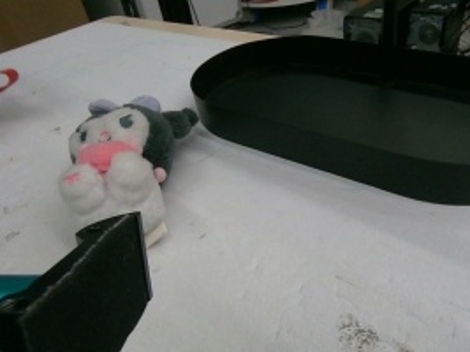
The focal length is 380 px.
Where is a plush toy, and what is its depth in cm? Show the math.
Location: (122, 143)
Edge pixels: (70, 148), (166, 176)
Apparent size = √((166 - 70)² + (176 - 148)²) = 100 px
True size ≈ 5.9 cm
Distance from the camera = focal length · true size / apparent size = 380 · 5.9 / 100 = 22.4 cm
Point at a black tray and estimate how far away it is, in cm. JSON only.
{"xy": [437, 127], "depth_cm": 29.0}
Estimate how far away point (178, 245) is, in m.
0.223
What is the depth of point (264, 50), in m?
0.387
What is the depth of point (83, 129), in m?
0.239
